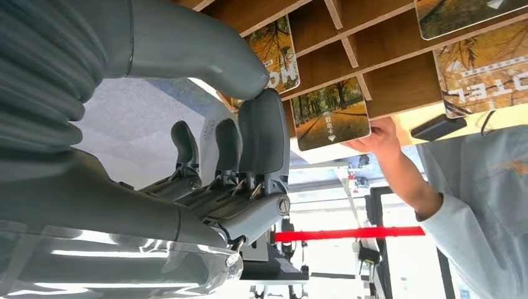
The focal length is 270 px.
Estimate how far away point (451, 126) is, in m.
0.370
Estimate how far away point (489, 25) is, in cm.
13.1
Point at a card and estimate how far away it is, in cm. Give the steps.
Position in the image: (330, 118)
Edges: (294, 122), (365, 105)
Apparent size = sqrt((365 - 294)^2 + (122 - 105)^2) = 73 px
Physical size: about 4.9 cm
Distance from the camera = focal length * physical size / apparent size = 270 * 4.9 / 73 = 18.1 cm
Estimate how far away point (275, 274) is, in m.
0.852
